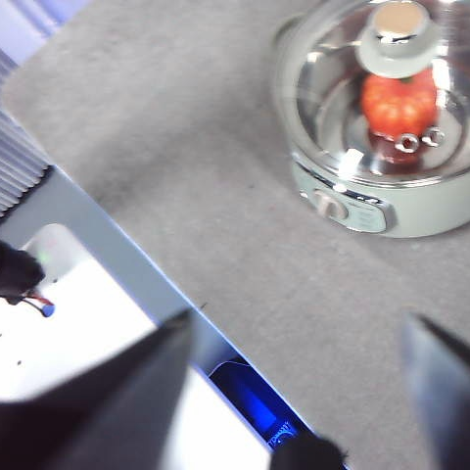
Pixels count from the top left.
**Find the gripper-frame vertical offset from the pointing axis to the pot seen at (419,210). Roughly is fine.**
5 centimeters down

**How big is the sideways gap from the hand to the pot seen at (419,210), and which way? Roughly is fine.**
11 centimeters to the right

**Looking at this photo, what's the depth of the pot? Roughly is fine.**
roughly 40 centimeters

